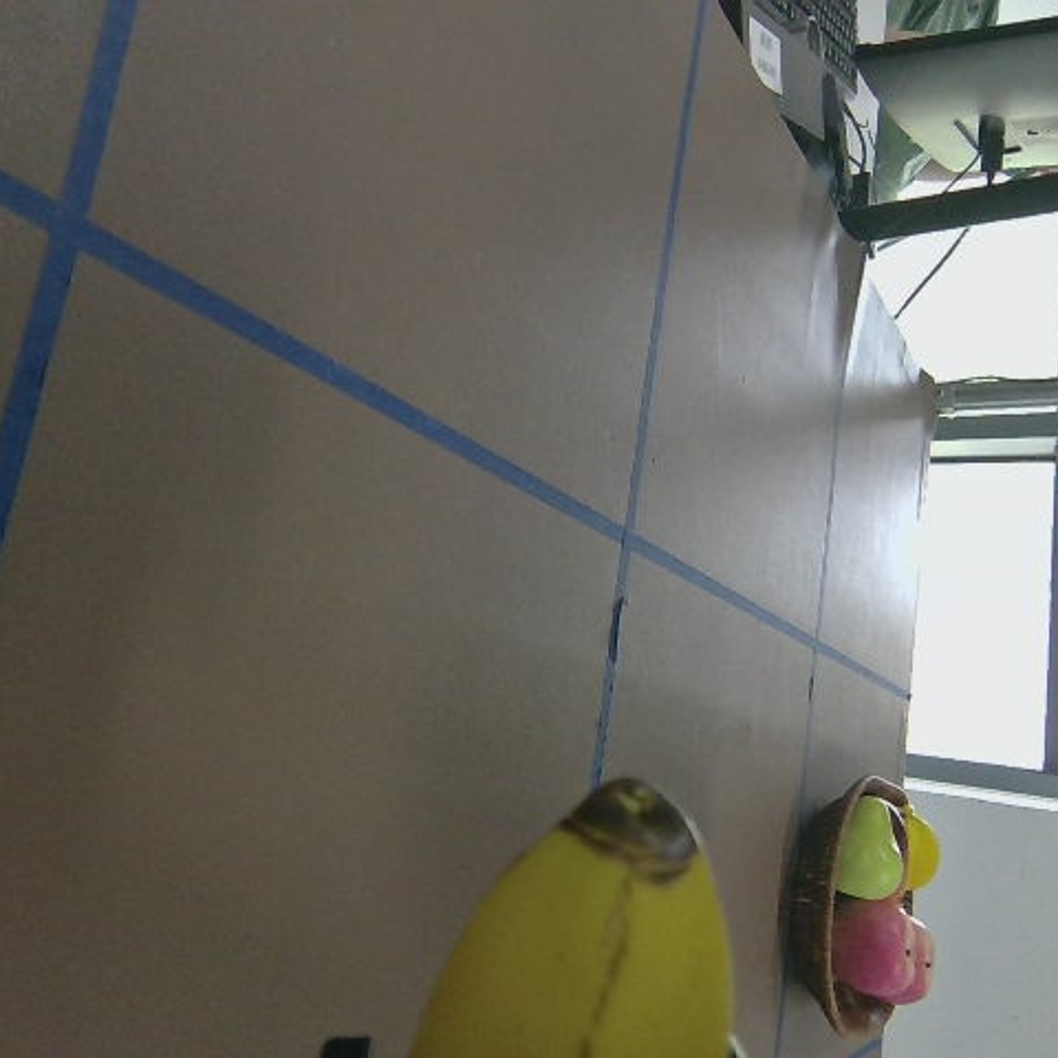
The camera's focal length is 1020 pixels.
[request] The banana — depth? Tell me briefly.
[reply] Depth: 0.121 m.
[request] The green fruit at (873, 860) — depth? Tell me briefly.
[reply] Depth: 0.877 m.
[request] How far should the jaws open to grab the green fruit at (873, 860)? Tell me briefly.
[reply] Around 0.053 m, I'd say.
